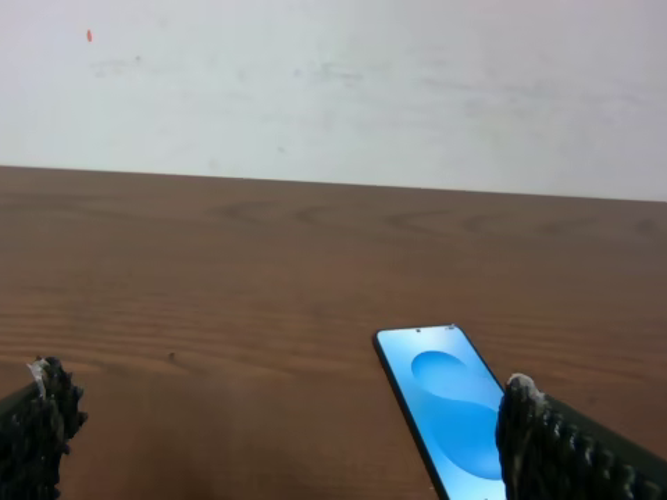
Work out how far the phone is from the camera's viewpoint.
[A] 31.4 cm
[B] 19.6 cm
[C] 12.2 cm
[D] 50.4 cm
[A]
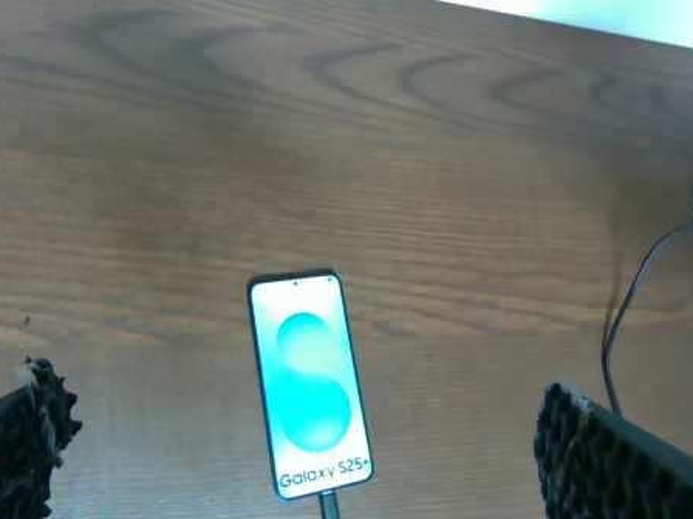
Work out how far the phone is from the camera's viewpoint.
[A] 38.0 cm
[B] 25.0 cm
[C] 57.7 cm
[A]
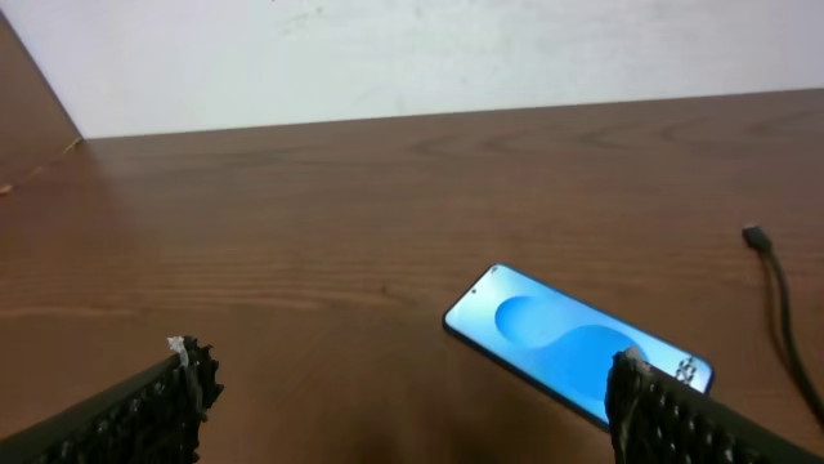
Work out how far the phone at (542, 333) is from the camera's viewpoint.
[A] 43.2 cm
[B] 27.9 cm
[B]
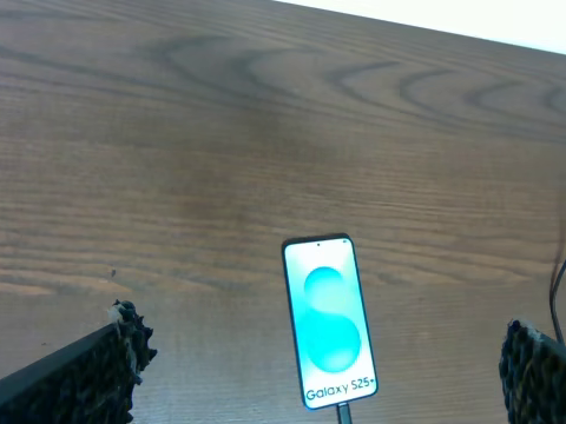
Work out how far the phone is from the camera's viewpoint.
[A] 7.4 cm
[B] 12.7 cm
[C] 38.0 cm
[D] 22.0 cm
[C]
